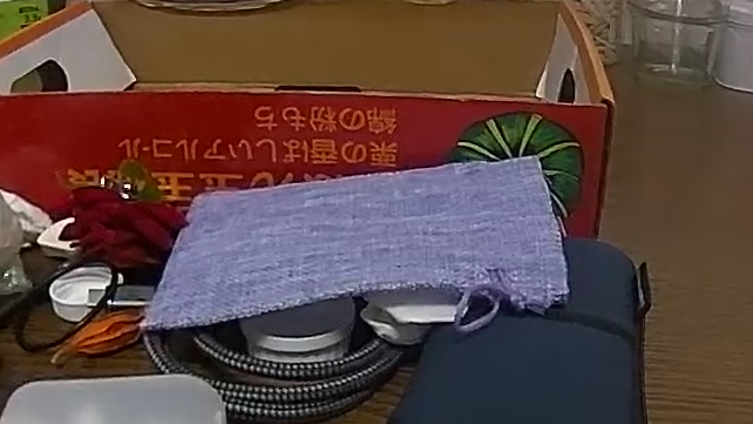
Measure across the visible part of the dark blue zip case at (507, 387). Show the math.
Physical size ≈ 7.1 cm
Opposite edges: (407, 386), (644, 389)
Size in the image = √((644 − 407)² + (389 − 386)²) = 237 px
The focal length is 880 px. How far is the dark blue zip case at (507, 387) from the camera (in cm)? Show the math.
Depth = focal length × physical size / size in the image = 880 × 7.1 / 237 = 26.4 cm
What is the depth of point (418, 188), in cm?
33.1
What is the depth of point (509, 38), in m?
0.54
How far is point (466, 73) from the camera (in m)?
0.56
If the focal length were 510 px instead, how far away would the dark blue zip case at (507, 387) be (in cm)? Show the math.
Depth = focal length × physical size / size in the image = 510 × 7.1 / 237 = 15.3 cm
